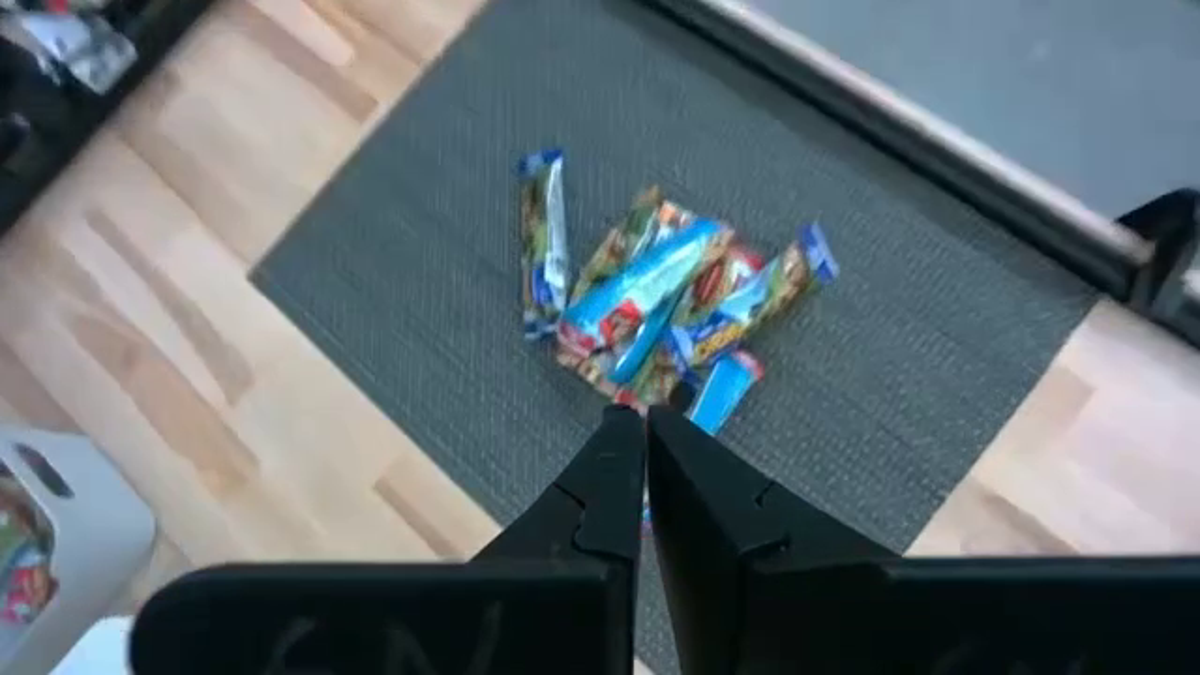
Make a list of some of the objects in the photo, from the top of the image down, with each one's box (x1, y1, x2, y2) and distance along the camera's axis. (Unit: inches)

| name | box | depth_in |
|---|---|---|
| dark gray mat | [255, 0, 1095, 549] | 15.1 |
| blue snack bar wrapper | [518, 150, 570, 339] | 16.4 |
| blue snack bar wrapper | [559, 219, 731, 358] | 14.7 |
| blue snack bar wrapper | [664, 223, 840, 373] | 15.1 |
| blue snack bar wrapper | [608, 291, 684, 386] | 15.3 |
| blue snack bar wrapper | [688, 351, 763, 435] | 14.6 |
| white plastic basket | [0, 426, 156, 675] | 15.8 |

